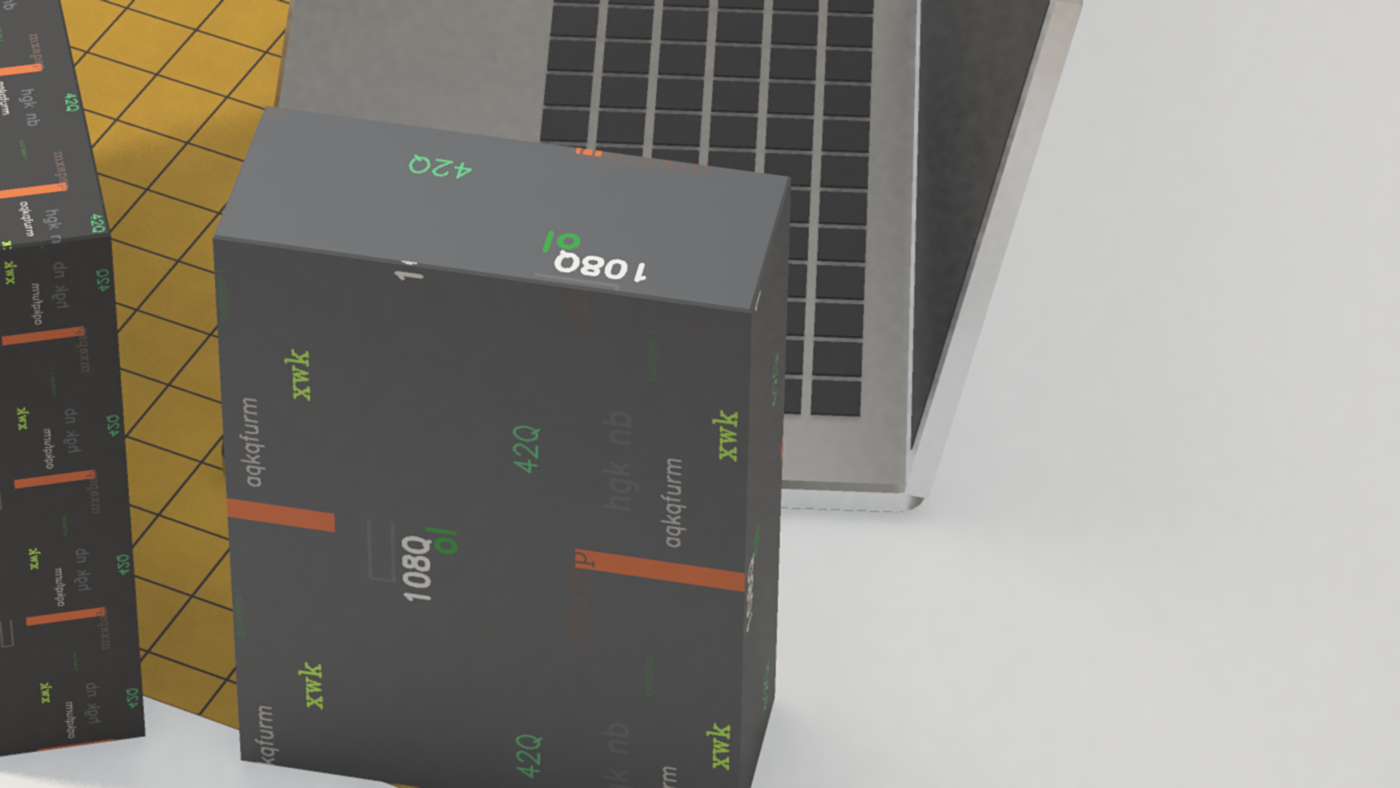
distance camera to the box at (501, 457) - 1.68 m
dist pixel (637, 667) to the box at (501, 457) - 0.09 m
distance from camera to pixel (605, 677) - 1.73 m
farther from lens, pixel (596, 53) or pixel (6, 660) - Pixel (596, 53)
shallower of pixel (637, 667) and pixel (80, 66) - Pixel (637, 667)
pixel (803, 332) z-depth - 1.91 m
